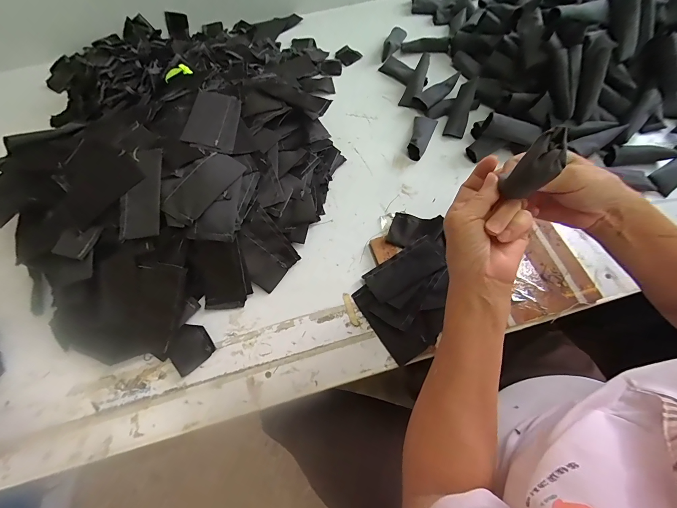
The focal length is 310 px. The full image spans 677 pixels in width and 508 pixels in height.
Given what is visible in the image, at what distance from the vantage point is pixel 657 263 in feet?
1.05

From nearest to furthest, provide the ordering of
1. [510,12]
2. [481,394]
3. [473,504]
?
[473,504], [481,394], [510,12]

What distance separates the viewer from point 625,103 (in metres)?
0.54

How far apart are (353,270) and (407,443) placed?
9.56 inches

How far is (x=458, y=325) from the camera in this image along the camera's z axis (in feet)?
0.89

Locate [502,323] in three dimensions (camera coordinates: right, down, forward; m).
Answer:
(0.140, 0.060, 0.268)

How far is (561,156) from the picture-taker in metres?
0.24

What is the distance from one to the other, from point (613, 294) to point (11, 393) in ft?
2.69

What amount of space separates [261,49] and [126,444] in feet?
2.49

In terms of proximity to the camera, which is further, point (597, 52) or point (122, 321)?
point (597, 52)

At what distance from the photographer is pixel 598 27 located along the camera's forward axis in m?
0.49

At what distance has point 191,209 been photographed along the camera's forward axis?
38.6cm

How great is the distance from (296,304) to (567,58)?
0.55 metres

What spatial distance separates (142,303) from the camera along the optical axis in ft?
1.33

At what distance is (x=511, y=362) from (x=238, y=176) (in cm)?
47.4

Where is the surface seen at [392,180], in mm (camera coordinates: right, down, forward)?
(93, -128, 547)

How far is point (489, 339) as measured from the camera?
0.27m

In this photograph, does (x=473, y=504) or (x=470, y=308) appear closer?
(x=473, y=504)

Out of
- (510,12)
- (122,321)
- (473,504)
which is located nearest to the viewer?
(473,504)

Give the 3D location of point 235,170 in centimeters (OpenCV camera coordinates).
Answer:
(-14.3, -11.5, 43.0)

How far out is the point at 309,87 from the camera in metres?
0.64

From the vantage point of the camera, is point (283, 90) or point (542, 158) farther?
point (283, 90)

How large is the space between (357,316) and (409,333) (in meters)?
0.07
